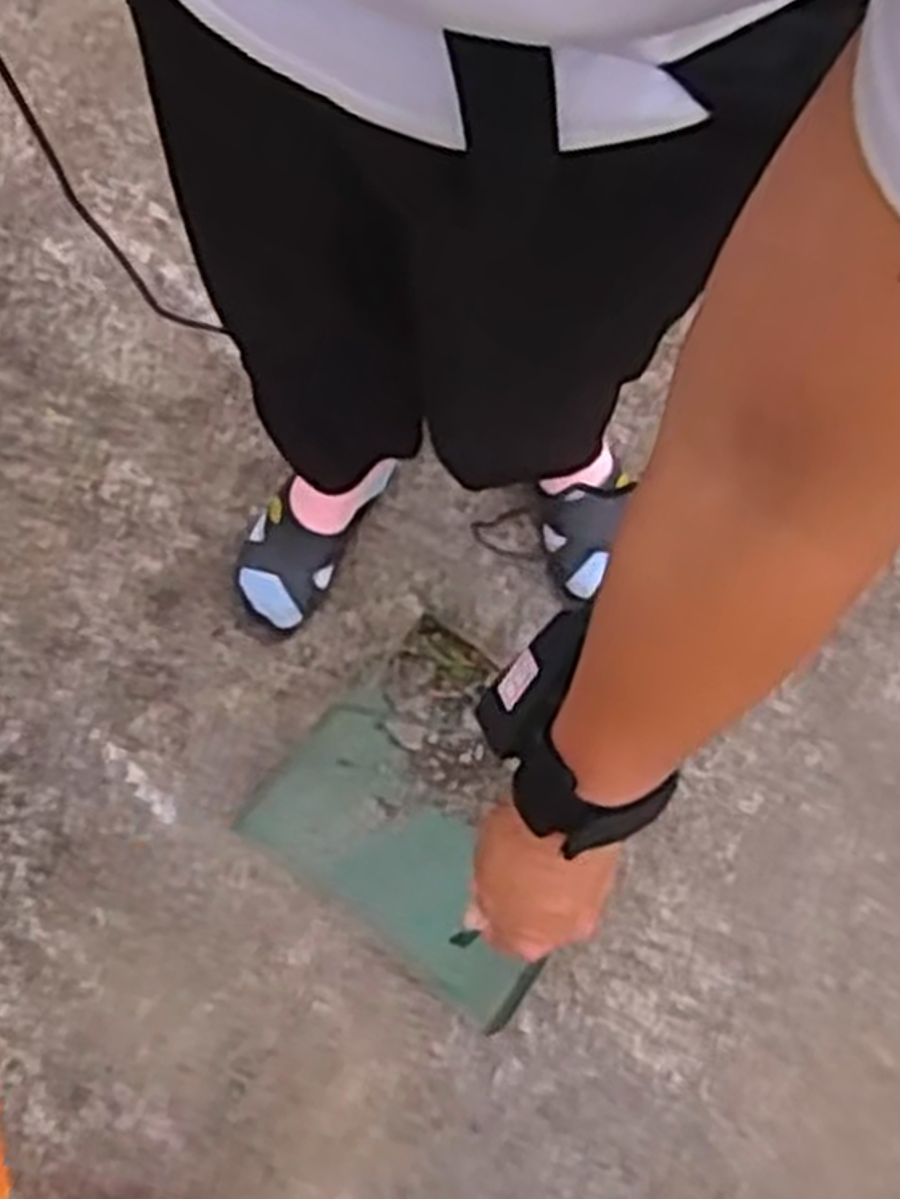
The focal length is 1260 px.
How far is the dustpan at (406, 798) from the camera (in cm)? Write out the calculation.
Edge pixels: (286, 757), (542, 968)
Physical span ≈ 29.5 cm
Span in the image = sqrt((542 - 286)^2 + (968 - 757)^2) = 332 px
Distance from the camera = focal length * physical span / span in the image = 1260 * 29.5 / 332 = 112.0 cm
